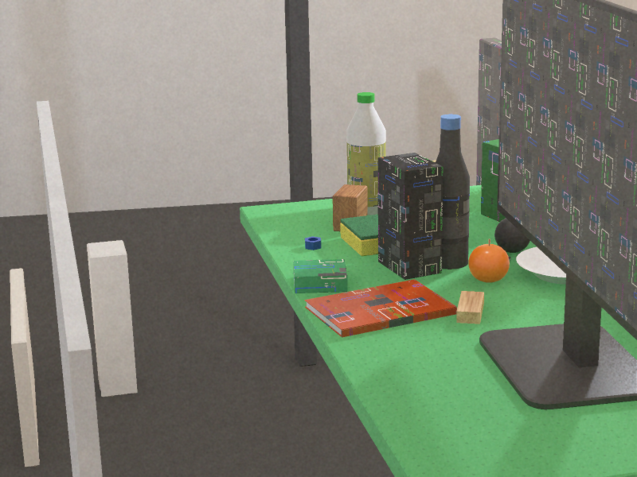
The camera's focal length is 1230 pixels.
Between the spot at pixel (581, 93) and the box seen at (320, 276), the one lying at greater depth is the box seen at (320, 276).
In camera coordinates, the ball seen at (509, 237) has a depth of 1.91 metres.
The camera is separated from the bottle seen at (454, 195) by 1.83 metres.
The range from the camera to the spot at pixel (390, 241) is 1.86 metres.
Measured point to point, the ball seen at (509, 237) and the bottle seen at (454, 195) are 0.13 metres apart.
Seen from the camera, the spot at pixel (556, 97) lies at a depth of 1.48 metres.
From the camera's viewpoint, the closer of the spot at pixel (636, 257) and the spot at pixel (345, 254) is the spot at pixel (636, 257).
